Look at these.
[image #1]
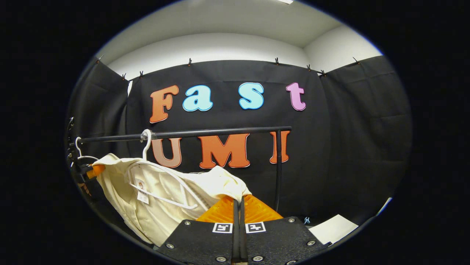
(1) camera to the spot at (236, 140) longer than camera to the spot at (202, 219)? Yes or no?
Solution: yes
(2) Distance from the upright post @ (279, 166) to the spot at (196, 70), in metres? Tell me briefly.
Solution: Close to 1.050 m.
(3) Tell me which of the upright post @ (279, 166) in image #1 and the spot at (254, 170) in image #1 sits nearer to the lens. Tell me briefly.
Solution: The upright post @ (279, 166) in image #1, by the look of it.
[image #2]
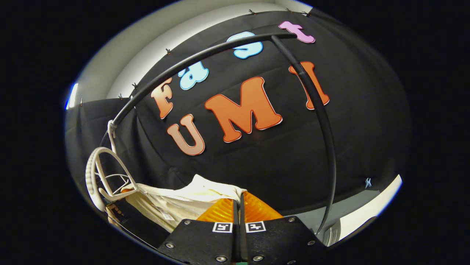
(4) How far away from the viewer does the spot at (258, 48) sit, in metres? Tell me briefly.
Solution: I'd say 0.498 m.
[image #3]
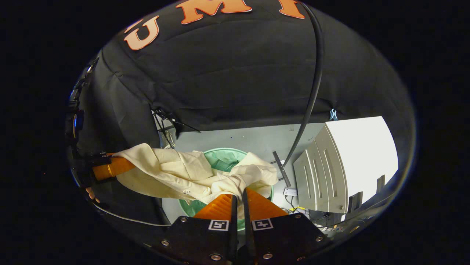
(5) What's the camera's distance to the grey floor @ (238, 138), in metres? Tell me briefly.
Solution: About 1.078 m from the camera.
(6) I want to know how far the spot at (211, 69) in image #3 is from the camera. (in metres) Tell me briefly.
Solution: Looks like 0.594 m.
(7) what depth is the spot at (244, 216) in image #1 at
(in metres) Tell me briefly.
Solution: The camera is 0.081 m from the spot at (244, 216) in image #1.
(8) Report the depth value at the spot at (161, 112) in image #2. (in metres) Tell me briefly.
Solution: 0.834 m or so.
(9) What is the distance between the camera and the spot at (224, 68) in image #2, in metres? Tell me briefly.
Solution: Roughly 0.597 m.
